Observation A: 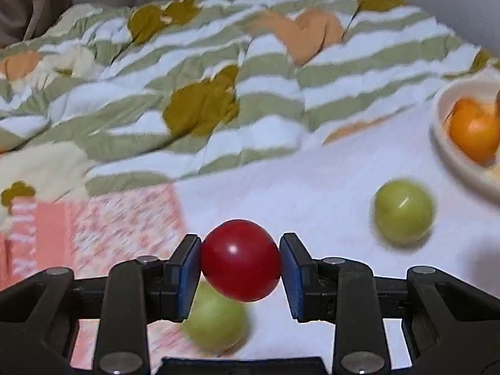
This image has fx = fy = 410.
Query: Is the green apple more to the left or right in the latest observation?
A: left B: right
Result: B
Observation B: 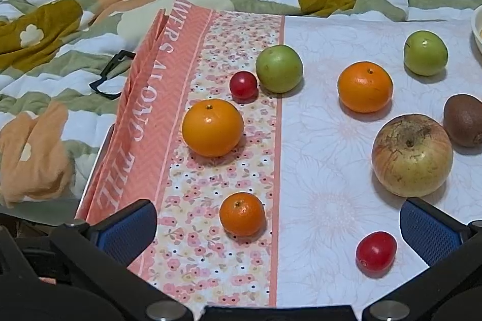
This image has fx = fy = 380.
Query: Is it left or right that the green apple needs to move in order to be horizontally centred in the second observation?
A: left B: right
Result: A
